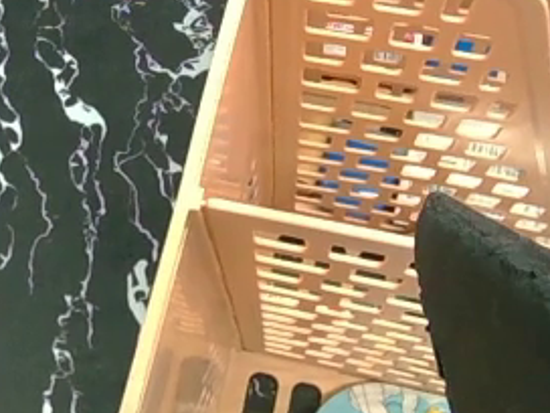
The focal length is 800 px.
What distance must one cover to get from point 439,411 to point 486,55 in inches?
9.42

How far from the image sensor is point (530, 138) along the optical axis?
30.9 cm

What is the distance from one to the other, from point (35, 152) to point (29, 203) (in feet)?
0.110

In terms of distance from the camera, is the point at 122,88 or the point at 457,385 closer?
the point at 457,385

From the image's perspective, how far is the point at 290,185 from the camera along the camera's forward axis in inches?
16.33

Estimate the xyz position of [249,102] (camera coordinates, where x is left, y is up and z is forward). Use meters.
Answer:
(0.009, 0.035, 0.264)

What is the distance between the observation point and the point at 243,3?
0.727ft

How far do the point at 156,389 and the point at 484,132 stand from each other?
0.173 metres

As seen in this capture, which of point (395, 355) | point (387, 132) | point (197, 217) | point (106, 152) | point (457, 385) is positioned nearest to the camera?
point (457, 385)

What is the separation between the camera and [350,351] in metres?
0.381

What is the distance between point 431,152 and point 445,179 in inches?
1.02

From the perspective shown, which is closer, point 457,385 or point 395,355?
point 457,385

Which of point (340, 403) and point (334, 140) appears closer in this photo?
point (334, 140)

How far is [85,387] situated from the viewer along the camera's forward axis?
1.482 ft

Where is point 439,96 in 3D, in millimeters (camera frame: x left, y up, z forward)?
(-60, 41, 299)

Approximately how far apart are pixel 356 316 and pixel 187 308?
0.313 ft

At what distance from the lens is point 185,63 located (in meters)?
0.510

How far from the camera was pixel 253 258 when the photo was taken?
24.3cm

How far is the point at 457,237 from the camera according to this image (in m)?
0.129

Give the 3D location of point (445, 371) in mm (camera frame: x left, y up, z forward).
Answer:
(-27, -26, 137)

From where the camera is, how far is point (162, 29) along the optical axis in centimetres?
51.9

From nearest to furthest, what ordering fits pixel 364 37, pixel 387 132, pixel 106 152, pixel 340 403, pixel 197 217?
pixel 197 217
pixel 364 37
pixel 387 132
pixel 340 403
pixel 106 152

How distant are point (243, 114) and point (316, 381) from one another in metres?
0.233
